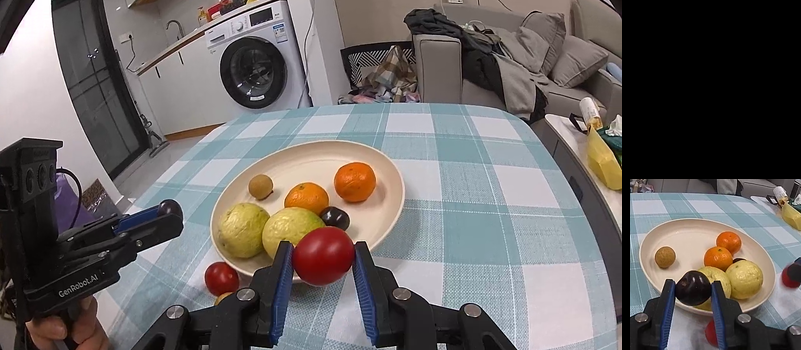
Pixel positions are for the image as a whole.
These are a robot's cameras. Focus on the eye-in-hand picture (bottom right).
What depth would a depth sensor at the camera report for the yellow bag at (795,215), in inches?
30.3
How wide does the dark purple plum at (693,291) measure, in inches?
1.1
